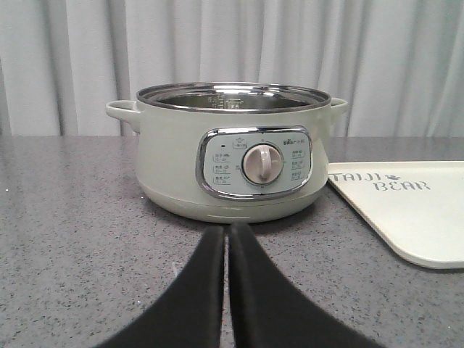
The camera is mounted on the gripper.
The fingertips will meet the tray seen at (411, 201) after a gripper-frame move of 9.7 inches to the right, 6.0 inches down and 12.2 inches forward.
